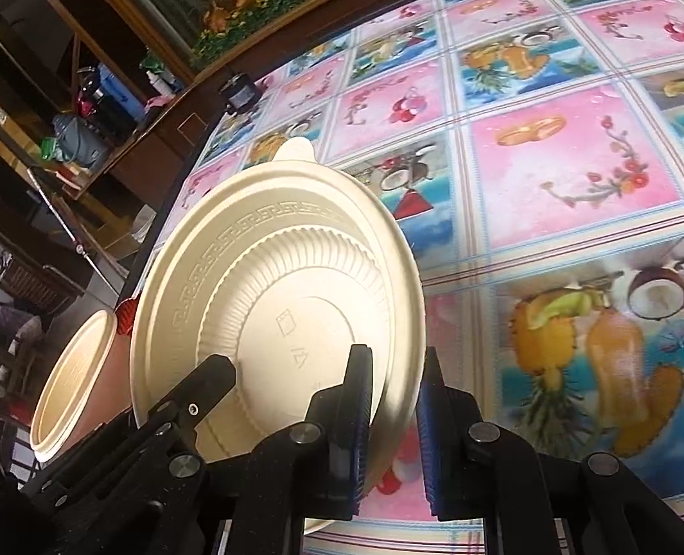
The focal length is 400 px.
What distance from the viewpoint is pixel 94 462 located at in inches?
5.76

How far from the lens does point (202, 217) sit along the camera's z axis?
18.1 cm

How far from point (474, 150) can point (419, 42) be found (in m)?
0.256

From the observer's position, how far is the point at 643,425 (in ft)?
0.397

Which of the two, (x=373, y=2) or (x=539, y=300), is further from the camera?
(x=373, y=2)

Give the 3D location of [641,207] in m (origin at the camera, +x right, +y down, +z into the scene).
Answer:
(0.164, -0.037, 0.170)

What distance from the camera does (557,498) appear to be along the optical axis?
6.2cm

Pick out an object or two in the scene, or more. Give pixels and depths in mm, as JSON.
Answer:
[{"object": "bowl", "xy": [69, 377], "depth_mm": 316}]

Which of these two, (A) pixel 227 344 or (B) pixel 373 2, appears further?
(B) pixel 373 2

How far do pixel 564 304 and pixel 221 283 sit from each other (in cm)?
17.1

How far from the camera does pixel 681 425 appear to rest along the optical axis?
109 millimetres

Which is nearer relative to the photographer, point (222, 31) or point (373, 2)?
point (373, 2)

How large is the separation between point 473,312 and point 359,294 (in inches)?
2.94

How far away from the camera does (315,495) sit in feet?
0.237

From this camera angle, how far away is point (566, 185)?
20.7cm

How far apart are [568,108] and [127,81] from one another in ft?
5.640

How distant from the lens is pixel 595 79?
0.234m

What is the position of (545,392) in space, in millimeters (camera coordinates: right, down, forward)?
(91, 54, 158)
